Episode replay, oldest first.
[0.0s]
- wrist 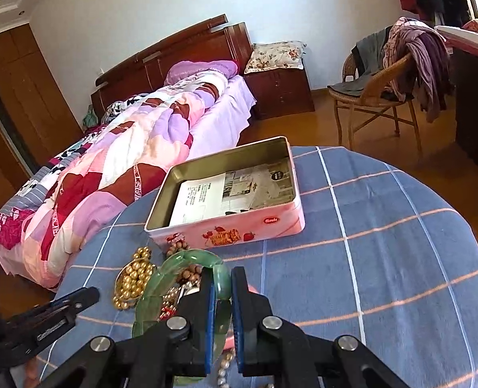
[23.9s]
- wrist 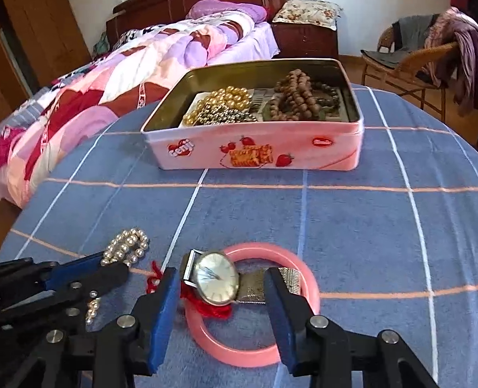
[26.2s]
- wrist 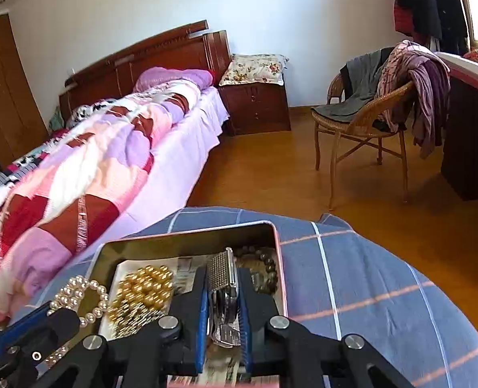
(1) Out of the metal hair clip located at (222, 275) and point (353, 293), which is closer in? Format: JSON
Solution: {"value": "metal hair clip located at (222, 275)"}
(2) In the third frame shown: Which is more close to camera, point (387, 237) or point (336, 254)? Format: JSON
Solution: {"value": "point (336, 254)"}
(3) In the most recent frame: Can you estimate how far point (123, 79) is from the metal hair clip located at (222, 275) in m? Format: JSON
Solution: {"value_m": 2.48}
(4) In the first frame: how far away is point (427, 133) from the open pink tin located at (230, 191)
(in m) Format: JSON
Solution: {"value_m": 1.62}
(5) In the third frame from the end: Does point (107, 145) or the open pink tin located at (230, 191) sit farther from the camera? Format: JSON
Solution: {"value": "point (107, 145)"}
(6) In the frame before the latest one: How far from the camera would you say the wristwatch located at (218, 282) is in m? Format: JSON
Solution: {"value_m": 0.12}
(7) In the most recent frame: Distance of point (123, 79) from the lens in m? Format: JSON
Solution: {"value_m": 2.01}
